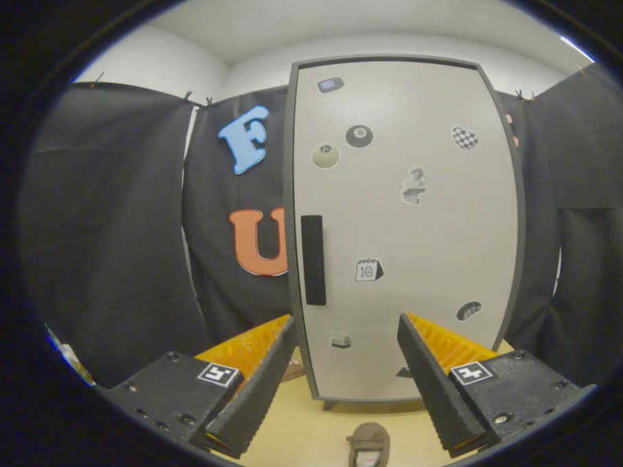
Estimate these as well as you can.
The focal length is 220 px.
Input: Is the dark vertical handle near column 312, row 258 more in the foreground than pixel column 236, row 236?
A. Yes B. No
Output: A. Yes
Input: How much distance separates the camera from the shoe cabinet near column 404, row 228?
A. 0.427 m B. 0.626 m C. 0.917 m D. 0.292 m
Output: D. 0.292 m
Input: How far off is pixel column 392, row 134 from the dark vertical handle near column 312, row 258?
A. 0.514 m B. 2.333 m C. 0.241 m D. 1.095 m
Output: C. 0.241 m
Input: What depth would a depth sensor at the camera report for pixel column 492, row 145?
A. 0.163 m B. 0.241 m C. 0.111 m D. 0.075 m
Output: B. 0.241 m
